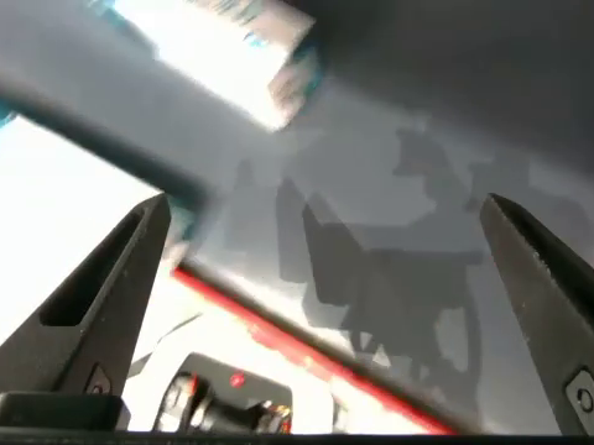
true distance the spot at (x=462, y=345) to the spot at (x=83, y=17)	32.8 cm
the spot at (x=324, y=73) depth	25.4 cm
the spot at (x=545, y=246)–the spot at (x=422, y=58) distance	18.6 cm
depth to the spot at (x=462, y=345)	21.1 cm
